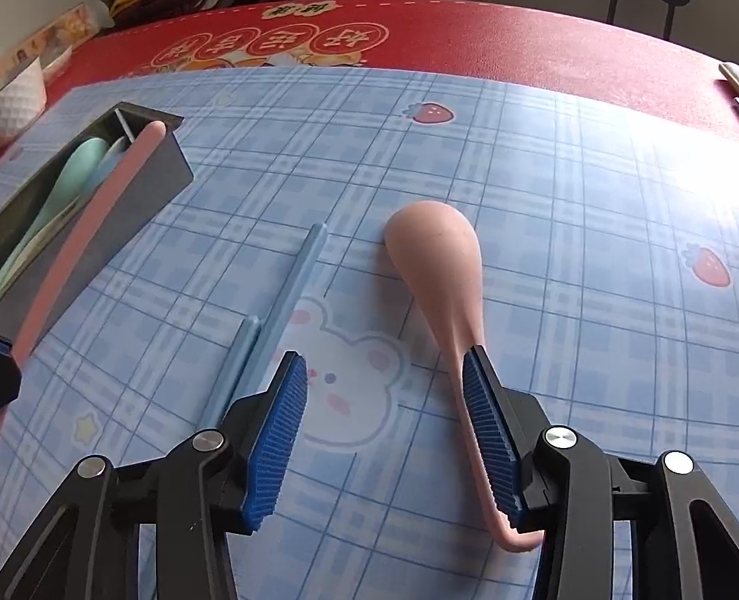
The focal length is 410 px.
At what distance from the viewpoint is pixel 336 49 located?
30.2 cm

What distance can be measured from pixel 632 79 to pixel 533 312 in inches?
9.88

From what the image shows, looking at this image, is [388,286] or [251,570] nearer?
[251,570]

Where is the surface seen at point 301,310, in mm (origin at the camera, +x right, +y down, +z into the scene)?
(-27, 4, 163)

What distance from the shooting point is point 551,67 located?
25.5 cm

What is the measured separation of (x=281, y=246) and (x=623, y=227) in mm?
163

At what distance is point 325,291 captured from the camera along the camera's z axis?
167mm

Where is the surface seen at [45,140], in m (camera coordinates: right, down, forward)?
(-0.351, -0.160, 0.311)

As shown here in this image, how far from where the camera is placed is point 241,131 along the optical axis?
0.242 metres

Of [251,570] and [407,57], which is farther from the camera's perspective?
[407,57]

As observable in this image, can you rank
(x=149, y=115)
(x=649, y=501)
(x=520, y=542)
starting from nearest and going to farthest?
1. (x=649, y=501)
2. (x=520, y=542)
3. (x=149, y=115)

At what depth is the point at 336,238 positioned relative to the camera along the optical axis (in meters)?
0.182

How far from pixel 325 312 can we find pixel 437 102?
0.532 feet

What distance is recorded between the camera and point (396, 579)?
0.105 metres

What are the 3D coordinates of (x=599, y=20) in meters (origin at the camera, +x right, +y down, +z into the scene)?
(0.614, -0.729, 0.767)

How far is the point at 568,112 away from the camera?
0.724ft

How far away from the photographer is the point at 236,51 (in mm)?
334

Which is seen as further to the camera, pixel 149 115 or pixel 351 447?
pixel 149 115

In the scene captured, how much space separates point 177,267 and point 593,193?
0.211 m

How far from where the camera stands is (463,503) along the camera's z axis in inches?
4.57

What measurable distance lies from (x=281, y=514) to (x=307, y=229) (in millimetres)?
123

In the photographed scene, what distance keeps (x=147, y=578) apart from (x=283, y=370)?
0.102 meters

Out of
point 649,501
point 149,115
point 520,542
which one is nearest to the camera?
point 649,501
